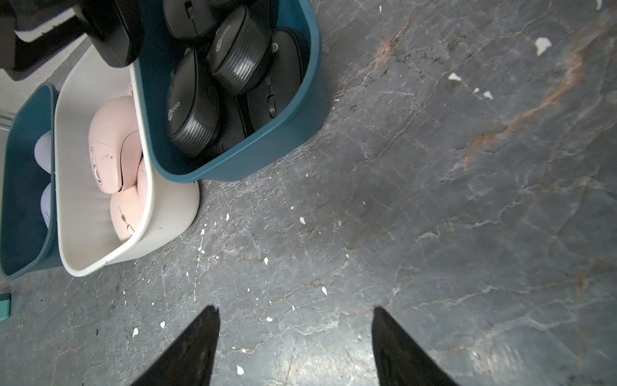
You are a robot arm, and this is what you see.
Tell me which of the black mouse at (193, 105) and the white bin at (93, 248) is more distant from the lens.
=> the white bin
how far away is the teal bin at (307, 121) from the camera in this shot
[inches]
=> ~6.3 inches
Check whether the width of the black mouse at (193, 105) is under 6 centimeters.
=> yes
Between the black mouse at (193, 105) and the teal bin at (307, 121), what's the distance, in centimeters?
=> ~9.2 centimeters
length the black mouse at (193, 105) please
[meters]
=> ~0.091 meters
